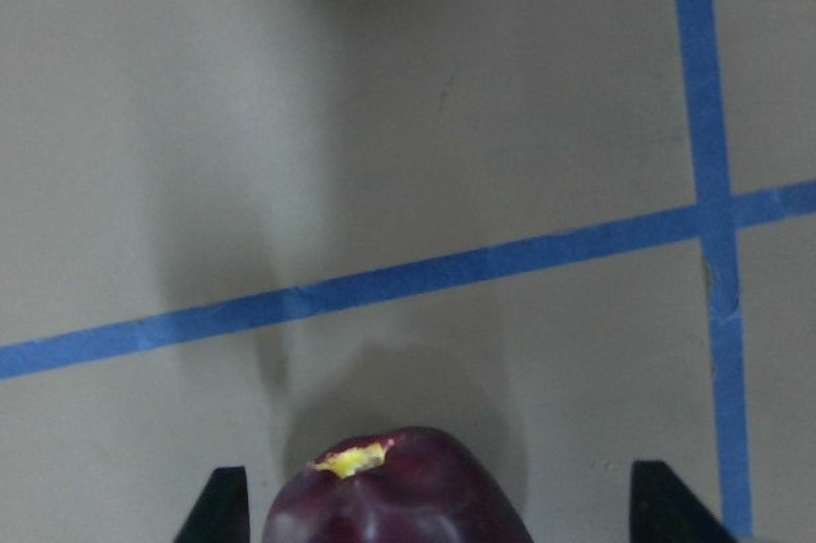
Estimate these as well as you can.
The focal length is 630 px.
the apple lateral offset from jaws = Left by 8mm
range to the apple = 161mm
